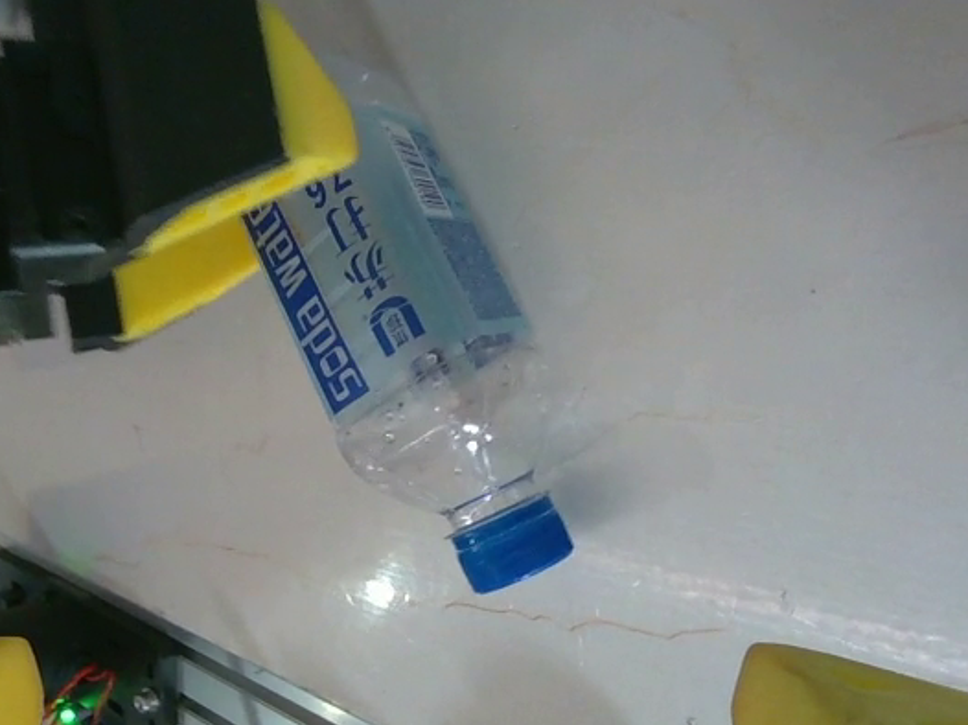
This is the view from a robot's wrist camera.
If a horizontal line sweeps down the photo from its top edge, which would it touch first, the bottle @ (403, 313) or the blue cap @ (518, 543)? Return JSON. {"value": "the bottle"}
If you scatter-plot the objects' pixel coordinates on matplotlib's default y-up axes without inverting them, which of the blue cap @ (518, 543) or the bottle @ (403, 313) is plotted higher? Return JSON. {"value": "the blue cap"}
